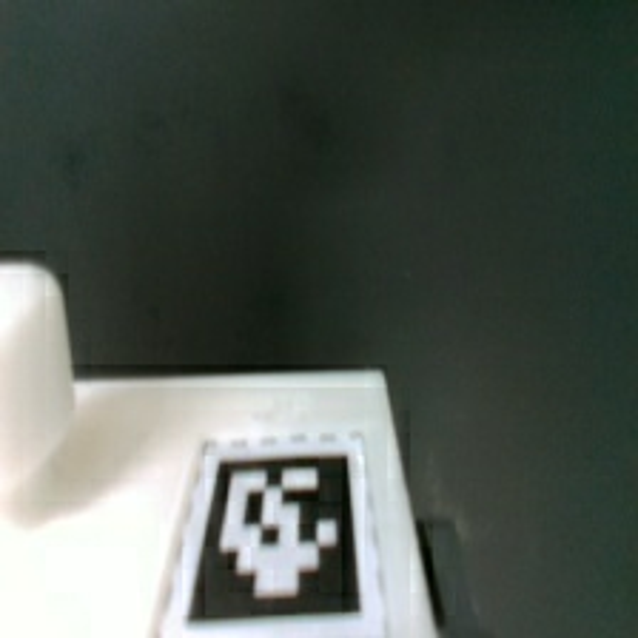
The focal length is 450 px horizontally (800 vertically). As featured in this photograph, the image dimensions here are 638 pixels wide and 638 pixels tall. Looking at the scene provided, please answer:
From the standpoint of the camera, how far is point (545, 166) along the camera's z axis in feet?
0.415

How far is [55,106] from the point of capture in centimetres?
12.1

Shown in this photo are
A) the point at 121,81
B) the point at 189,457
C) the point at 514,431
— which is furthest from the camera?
the point at 514,431

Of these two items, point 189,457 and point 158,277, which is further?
point 158,277

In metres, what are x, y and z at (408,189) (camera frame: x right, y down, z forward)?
(0.024, -0.020, 0.127)

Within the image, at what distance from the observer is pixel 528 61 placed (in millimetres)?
121

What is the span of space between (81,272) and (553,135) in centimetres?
13.4

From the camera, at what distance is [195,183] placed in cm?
12.5

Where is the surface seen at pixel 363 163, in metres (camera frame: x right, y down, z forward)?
(0.011, -0.024, 0.125)

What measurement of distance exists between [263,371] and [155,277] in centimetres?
3.5

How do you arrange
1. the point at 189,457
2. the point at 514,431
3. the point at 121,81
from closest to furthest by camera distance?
the point at 189,457, the point at 121,81, the point at 514,431

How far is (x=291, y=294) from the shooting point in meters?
0.131

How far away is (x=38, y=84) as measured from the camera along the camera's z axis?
0.120m

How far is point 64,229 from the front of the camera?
12.6 centimetres

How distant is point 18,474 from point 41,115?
72 mm

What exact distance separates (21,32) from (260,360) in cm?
7.9

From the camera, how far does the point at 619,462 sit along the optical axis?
0.471ft

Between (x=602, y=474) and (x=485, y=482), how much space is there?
0.038 meters

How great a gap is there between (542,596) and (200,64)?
143 millimetres

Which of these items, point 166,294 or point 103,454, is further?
point 166,294

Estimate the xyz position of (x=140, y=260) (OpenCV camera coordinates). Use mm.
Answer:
(-52, -9, 128)

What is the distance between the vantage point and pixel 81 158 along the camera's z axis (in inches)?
4.85
